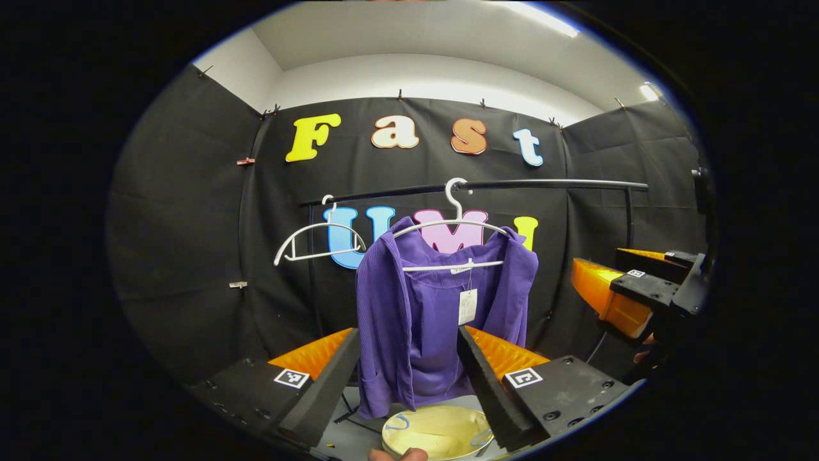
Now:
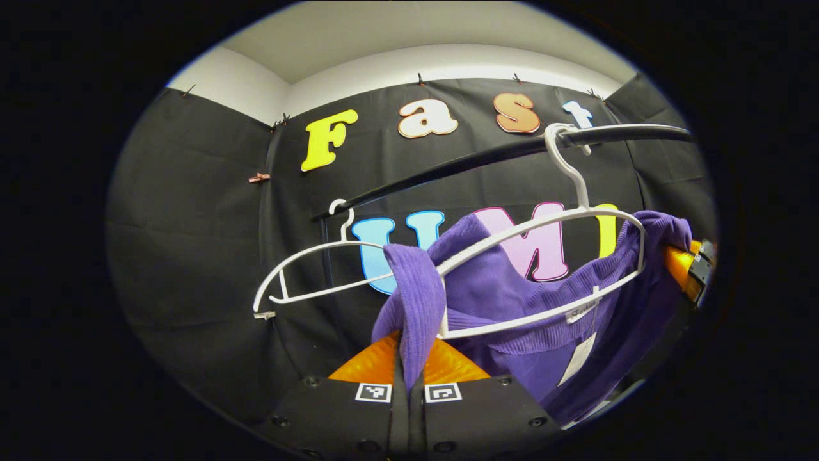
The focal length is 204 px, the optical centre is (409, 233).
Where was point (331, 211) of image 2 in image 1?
[323, 202]
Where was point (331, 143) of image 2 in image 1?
[315, 141]
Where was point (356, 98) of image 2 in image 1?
[342, 103]
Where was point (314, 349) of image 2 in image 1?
[278, 318]
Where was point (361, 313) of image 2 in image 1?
[324, 282]
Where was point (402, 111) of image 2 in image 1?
[377, 123]
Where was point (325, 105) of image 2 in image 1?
[314, 103]
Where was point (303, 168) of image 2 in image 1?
[287, 158]
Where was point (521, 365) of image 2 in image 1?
[428, 293]
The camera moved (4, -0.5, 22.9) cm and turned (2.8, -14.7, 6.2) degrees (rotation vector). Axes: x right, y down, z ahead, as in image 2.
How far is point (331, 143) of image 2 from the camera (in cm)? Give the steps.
In image 1: (315, 141)
Lens distortion: too large to triangulate
Depth by eye ≈ 76.1 cm
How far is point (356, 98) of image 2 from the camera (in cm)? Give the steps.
In image 1: (342, 103)
Lens distortion: too large to triangulate
Depth by eye ≈ 76.3 cm
